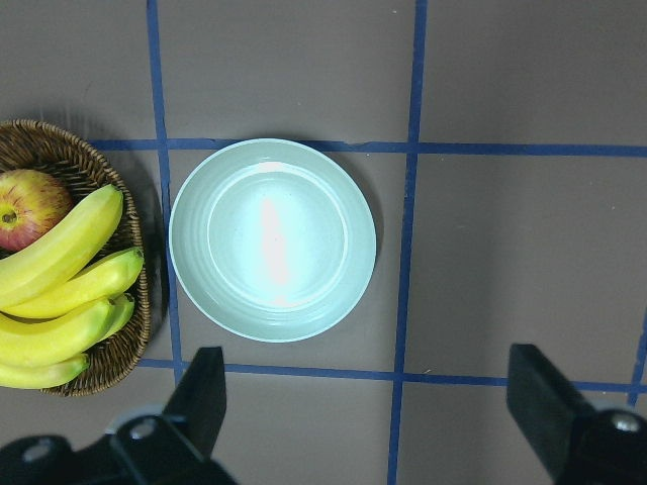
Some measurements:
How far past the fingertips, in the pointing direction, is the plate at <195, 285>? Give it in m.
Approximately 0.295 meters
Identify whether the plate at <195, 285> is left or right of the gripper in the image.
Left
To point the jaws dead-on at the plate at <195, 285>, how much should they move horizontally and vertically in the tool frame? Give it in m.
Left: 0.152 meters; down: 0.067 meters
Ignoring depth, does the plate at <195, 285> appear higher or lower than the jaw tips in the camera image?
Higher
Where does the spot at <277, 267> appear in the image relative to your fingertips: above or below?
Above
